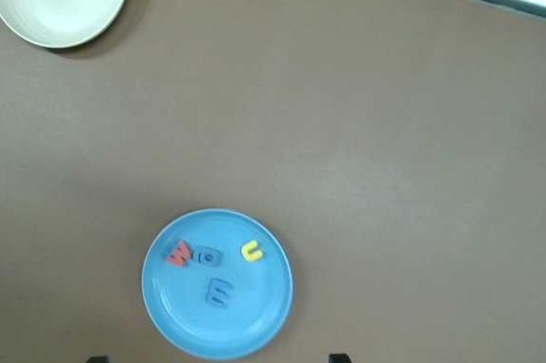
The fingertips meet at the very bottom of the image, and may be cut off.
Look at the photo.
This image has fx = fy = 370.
Q: Should the TCP slide left or right to align with the blue plate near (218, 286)?
A: Left, as far as I can tell.
Q: How far in front of the end effector tip, along its axis, is the blue plate? Measure in mm.
A: Around 327 mm forward.
